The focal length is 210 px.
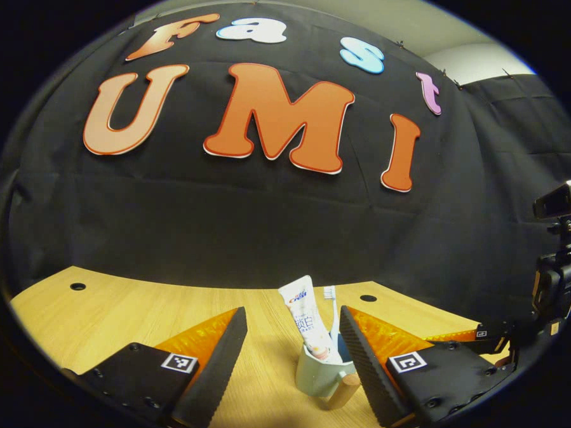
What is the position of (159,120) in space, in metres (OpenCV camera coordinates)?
(-0.319, -0.273, 0.395)

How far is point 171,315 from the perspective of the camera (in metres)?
0.35

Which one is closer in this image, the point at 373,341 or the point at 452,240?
the point at 373,341

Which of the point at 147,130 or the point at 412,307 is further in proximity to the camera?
the point at 412,307

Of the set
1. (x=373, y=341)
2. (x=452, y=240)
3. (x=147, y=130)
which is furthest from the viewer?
(x=452, y=240)

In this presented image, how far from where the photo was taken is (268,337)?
0.34 metres

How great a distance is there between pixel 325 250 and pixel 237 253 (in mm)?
258

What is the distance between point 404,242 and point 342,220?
306mm

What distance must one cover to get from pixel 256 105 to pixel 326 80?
0.824 feet

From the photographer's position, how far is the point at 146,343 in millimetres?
225

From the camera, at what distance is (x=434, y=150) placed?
25.95 inches

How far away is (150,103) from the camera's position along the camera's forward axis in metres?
0.37

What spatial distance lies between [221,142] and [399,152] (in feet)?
1.89

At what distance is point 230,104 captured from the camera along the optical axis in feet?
1.43

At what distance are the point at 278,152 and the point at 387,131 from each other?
0.40m

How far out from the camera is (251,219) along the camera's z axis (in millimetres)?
512

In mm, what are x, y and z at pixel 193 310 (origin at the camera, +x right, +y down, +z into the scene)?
(-222, 257, 400)

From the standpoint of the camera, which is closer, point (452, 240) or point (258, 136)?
point (258, 136)

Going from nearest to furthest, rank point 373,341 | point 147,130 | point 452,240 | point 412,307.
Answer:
point 373,341 → point 147,130 → point 412,307 → point 452,240

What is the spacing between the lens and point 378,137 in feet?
1.87

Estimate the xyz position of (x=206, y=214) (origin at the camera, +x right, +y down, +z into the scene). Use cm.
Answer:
(-19.7, 0.1, 47.7)

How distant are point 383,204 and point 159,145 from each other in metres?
0.68

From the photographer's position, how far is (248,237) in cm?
52.0
